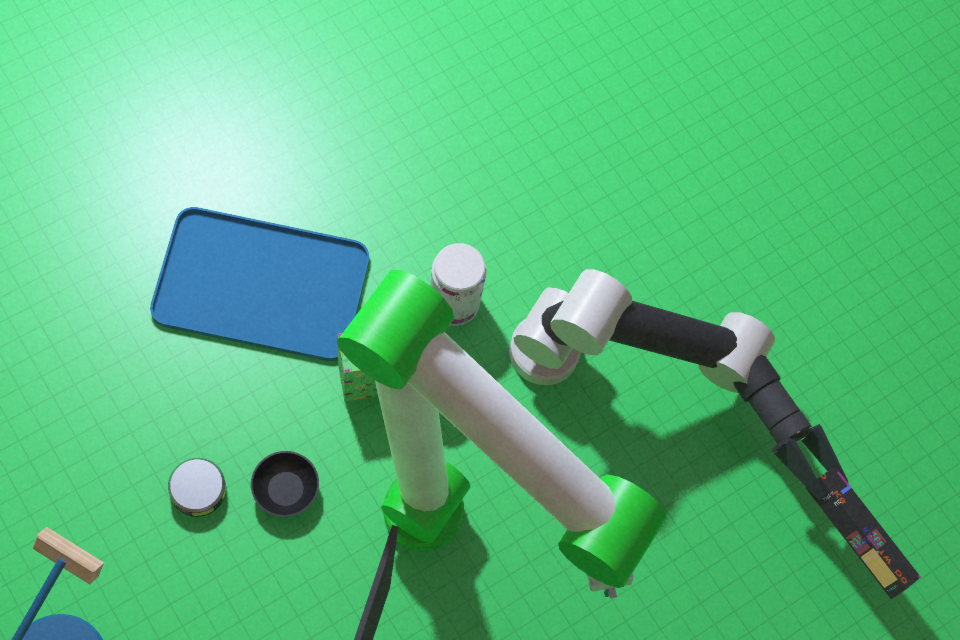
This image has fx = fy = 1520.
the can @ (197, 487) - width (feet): 0.3
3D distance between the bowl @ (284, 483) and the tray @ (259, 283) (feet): 1.1
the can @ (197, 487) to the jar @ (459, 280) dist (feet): 1.7
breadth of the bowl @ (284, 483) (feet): 0.3
